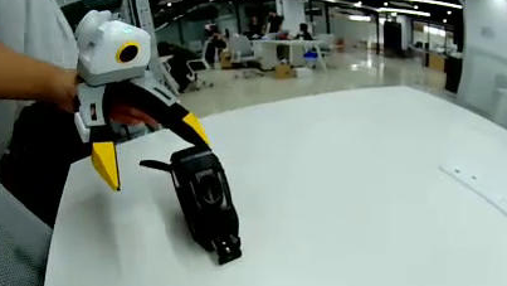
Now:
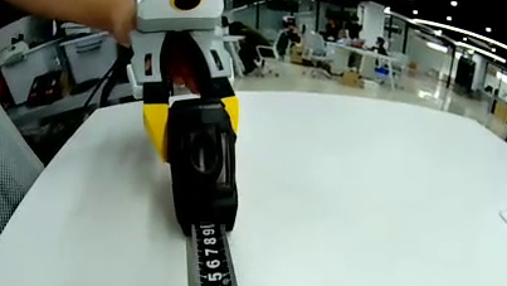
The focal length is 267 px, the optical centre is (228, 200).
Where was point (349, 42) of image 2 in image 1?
[273, 36]
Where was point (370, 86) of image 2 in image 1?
[303, 73]
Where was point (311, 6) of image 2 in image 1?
[230, 9]
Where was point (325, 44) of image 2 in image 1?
[251, 44]
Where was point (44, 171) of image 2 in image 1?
[54, 233]
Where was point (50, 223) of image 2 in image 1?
[87, 276]
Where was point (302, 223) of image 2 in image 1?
[288, 220]
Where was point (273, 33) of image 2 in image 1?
[199, 44]
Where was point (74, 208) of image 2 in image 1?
[103, 258]
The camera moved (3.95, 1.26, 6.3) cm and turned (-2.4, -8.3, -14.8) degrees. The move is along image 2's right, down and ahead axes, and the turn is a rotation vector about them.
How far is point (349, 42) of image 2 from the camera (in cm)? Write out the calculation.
Match in image 1: (273, 36)
Lens distortion: too large to triangulate
Estimated depth ≈ 412.4 cm
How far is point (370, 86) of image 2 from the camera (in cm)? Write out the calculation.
Match in image 1: (303, 73)
Lens distortion: too large to triangulate
Estimated depth ≈ 368.5 cm
